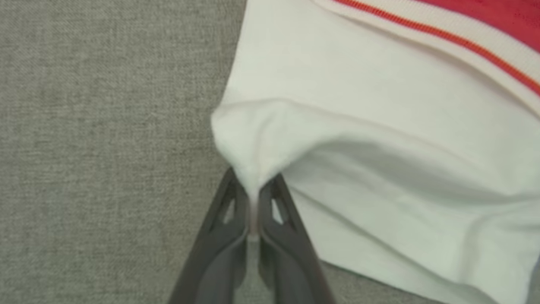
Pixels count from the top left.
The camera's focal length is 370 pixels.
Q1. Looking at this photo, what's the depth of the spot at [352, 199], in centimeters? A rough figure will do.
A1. Roughly 12 centimeters from the viewpoint.

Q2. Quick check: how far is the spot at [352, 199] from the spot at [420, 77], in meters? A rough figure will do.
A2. Roughly 0.05 meters.

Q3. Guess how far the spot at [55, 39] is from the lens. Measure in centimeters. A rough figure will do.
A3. Its depth is about 13 centimeters.

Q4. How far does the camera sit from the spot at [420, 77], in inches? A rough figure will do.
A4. About 5 inches from the camera.

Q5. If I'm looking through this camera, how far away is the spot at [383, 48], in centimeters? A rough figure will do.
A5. That's 14 centimeters.

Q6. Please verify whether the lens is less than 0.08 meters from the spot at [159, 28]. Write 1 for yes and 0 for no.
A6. 0

